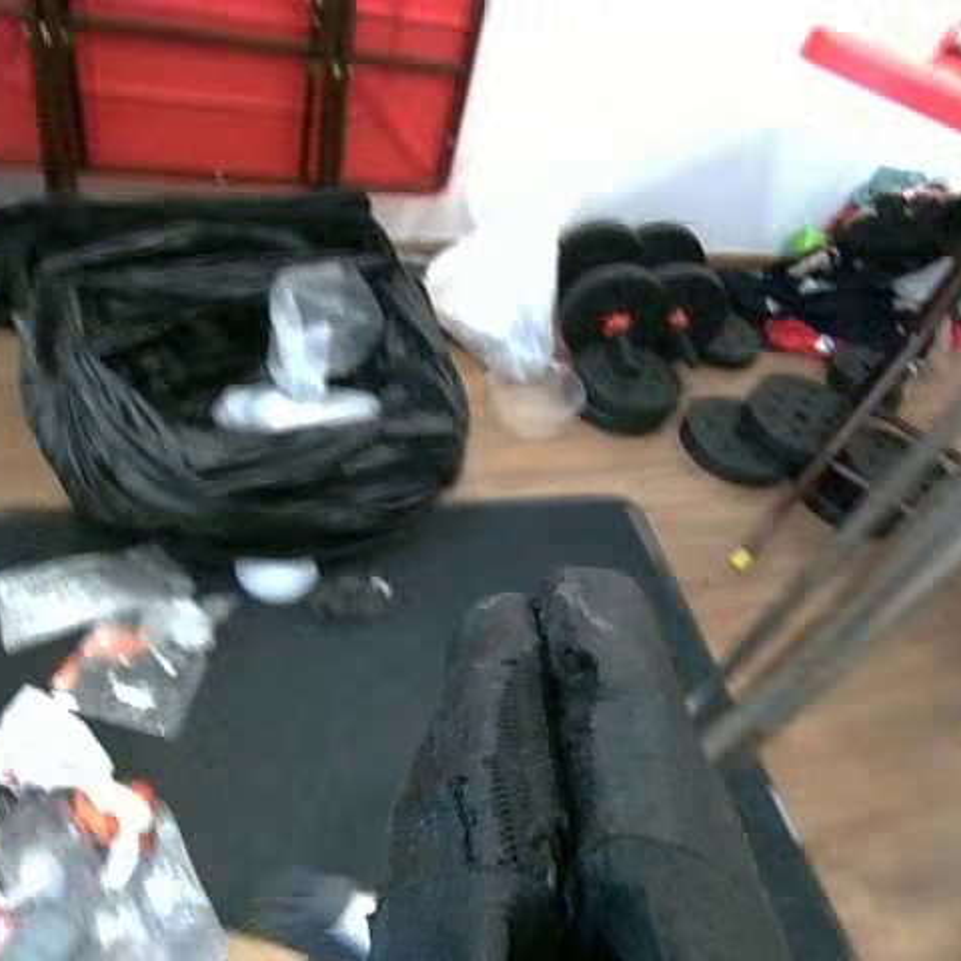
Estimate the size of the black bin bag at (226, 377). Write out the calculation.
Real size ≈ 45.6 cm
Edge pixels: (22, 385), (454, 369)
Size in pixels = √((454 − 22)² + (385 − 369)²) = 432 px
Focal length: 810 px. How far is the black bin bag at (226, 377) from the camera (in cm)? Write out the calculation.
Depth = focal length × real size / size in pixels = 810 × 45.6 / 432 = 85.5 cm
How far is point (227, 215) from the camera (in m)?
0.969
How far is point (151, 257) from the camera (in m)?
0.913
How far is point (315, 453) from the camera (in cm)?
87.2
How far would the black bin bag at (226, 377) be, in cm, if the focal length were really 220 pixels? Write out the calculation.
Depth = focal length × real size / size in pixels = 220 × 45.6 / 432 = 23.2 cm
